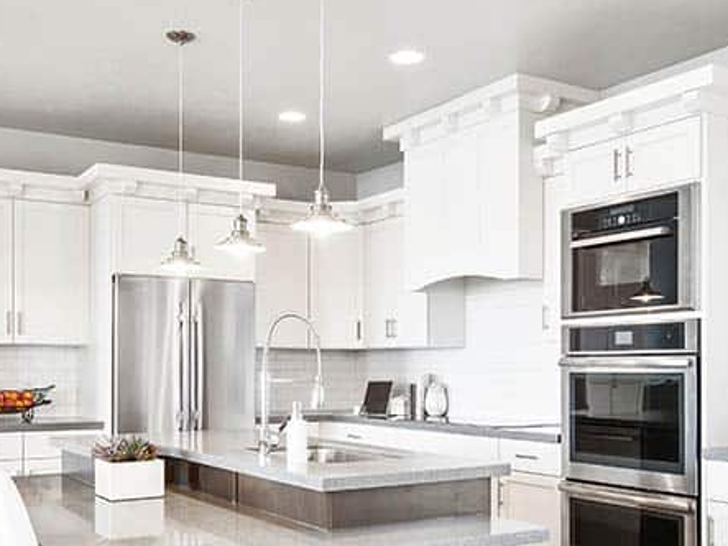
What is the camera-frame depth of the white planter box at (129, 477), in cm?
342.0
